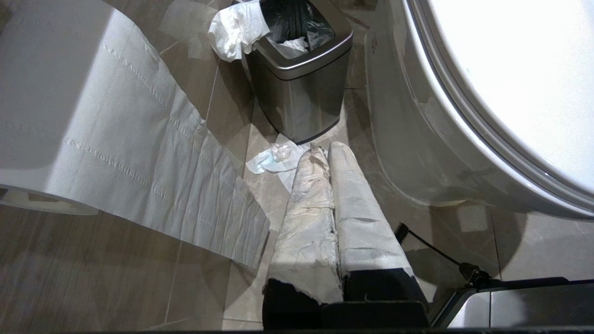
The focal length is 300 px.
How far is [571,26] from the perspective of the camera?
35.1cm

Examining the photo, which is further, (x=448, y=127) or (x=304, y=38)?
(x=304, y=38)

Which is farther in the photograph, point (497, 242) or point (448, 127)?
point (497, 242)

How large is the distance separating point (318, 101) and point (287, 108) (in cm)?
7.3

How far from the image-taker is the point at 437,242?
2.212ft

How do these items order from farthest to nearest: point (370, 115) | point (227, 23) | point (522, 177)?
1. point (370, 115)
2. point (227, 23)
3. point (522, 177)

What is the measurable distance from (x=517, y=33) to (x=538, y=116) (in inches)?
4.41

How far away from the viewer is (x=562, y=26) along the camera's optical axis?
35.2cm

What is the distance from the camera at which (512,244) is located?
2.167 ft

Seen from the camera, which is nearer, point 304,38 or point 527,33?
point 527,33

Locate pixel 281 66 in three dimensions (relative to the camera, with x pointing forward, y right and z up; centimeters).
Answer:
(57.7, -3.3, 20.6)

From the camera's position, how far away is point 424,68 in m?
0.38

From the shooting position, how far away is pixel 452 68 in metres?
0.34

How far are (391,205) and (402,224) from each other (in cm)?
5.4

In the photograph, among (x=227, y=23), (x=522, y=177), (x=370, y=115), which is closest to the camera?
(x=522, y=177)

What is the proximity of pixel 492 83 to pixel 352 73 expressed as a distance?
0.63m

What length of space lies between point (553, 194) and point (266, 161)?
2.003 ft

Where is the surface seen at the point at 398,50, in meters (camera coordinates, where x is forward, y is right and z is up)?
(0.443, 0.148, 0.182)

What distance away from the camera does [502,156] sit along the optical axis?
321mm

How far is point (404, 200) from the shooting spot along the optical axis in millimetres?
735

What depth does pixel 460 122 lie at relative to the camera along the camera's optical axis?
34.2 centimetres

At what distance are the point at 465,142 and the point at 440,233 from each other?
1.309 ft

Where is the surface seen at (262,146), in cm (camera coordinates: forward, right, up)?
(83.9, -9.9, 7.5)
